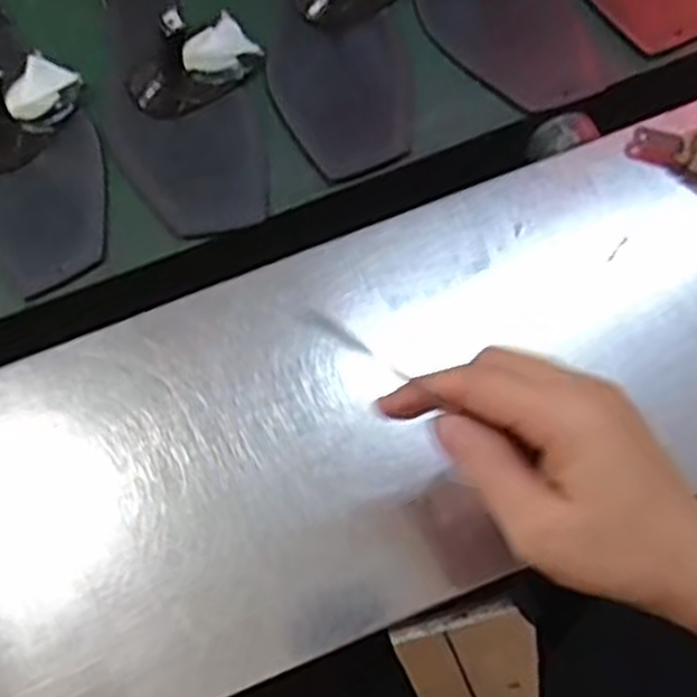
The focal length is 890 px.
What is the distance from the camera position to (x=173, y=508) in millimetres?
434

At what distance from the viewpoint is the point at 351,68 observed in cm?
55.1

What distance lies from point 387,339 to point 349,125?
151 millimetres

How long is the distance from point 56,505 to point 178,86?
0.26 m

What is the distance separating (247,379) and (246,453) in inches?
1.55

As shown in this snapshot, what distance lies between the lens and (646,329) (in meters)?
0.47

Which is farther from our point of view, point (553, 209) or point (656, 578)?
point (553, 209)

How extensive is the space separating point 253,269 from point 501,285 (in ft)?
0.44

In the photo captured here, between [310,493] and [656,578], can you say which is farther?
[310,493]

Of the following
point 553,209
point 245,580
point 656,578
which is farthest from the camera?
point 553,209

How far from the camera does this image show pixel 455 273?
1.577ft

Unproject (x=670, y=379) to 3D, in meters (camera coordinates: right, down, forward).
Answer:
(0.166, 0.017, 0.468)

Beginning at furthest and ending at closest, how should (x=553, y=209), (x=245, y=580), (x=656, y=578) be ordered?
1. (x=553, y=209)
2. (x=245, y=580)
3. (x=656, y=578)

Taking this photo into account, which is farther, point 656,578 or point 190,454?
point 190,454

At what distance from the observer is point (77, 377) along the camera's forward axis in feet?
1.50

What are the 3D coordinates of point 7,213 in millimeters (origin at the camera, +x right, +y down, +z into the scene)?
(-199, -78, 509)

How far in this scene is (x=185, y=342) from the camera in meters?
0.46

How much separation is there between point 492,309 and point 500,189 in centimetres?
7.6

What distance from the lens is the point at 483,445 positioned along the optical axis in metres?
0.35

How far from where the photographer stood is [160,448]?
44.5cm

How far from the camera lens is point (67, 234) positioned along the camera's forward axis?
50.6 centimetres

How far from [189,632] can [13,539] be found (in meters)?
0.10

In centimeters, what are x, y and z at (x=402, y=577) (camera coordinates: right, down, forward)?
(2.6, 11.2, 43.2)
